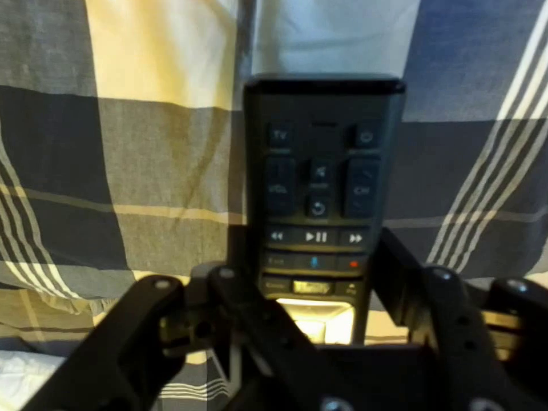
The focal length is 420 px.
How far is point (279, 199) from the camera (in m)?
0.142
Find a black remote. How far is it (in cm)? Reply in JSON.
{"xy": [320, 121], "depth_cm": 13.0}
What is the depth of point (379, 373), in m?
0.087
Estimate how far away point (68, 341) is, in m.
0.598
